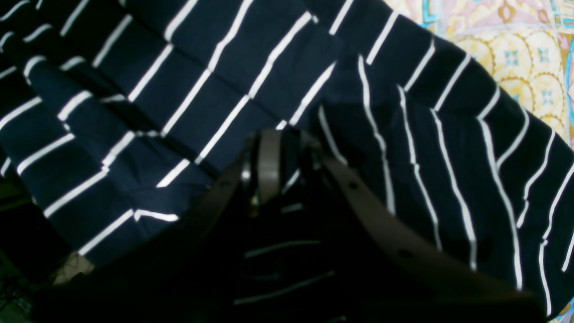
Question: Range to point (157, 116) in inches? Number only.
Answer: 5.3

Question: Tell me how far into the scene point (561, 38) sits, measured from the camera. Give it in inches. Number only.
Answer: 6.0

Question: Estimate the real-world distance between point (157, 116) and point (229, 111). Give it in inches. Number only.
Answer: 1.6

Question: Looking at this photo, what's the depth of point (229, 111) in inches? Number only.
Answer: 5.4

